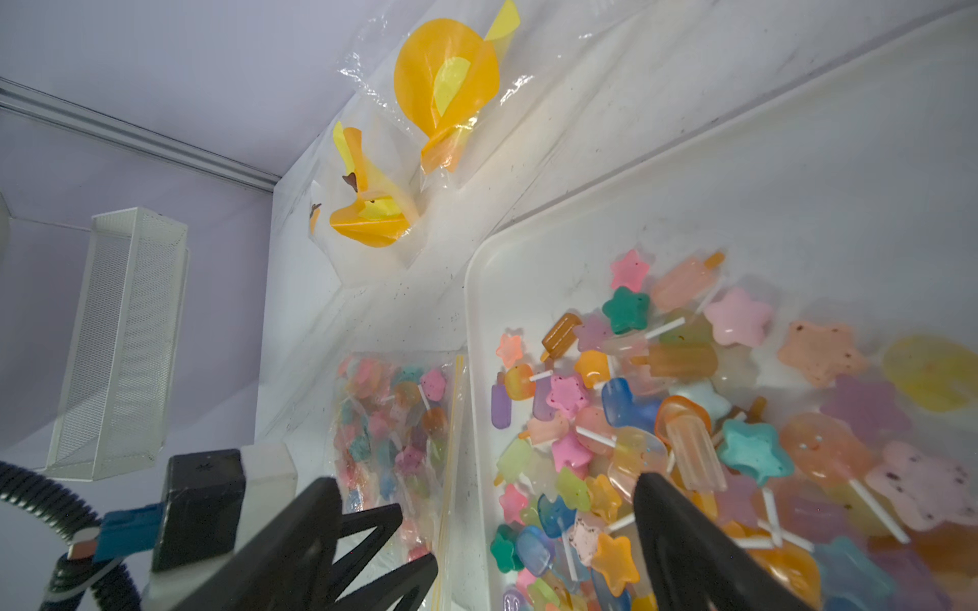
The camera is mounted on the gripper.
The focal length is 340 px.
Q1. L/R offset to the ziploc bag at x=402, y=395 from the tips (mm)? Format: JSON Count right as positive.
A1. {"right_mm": -73}

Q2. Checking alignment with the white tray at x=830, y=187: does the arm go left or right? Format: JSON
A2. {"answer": "right"}

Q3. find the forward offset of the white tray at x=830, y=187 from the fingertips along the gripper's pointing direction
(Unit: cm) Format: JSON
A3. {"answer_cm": 8.1}

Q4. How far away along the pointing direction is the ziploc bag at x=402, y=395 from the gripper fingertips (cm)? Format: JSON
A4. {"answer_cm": 17.6}

